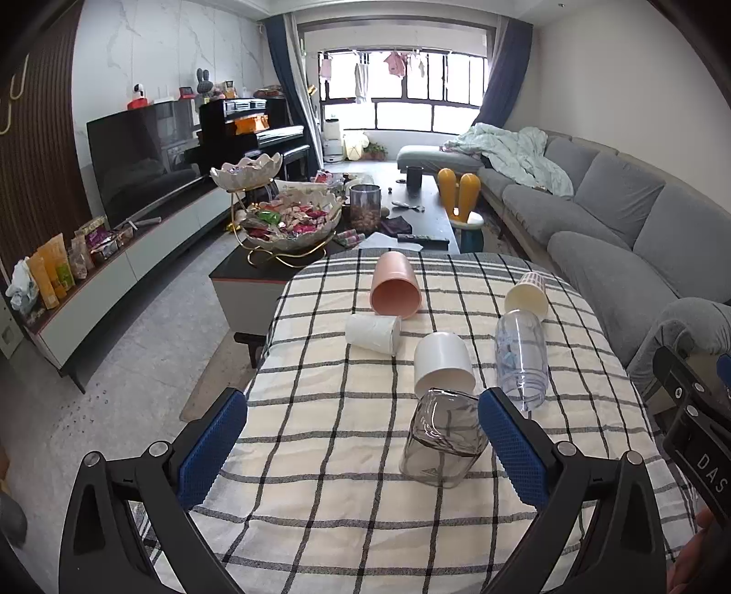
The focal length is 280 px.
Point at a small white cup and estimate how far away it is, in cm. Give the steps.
Position in the image: (373, 334)
Edges: (371, 350), (374, 315)
Size in the image = sqrt((374 - 371)^2 + (350 - 315)^2) = 35 px
Real size: about 4.5 cm
Distance = focal length * real size / size in the image = 280 * 4.5 / 35 = 36.0 cm
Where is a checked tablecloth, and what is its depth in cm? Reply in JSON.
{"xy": [347, 462], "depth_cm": 25.5}
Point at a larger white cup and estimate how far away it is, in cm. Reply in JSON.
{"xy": [442, 363], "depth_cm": 27.3}
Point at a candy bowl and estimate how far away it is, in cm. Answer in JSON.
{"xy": [292, 220], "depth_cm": 72.7}
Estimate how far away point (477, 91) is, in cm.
326.8
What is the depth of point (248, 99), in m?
1.986
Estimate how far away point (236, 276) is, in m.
0.696
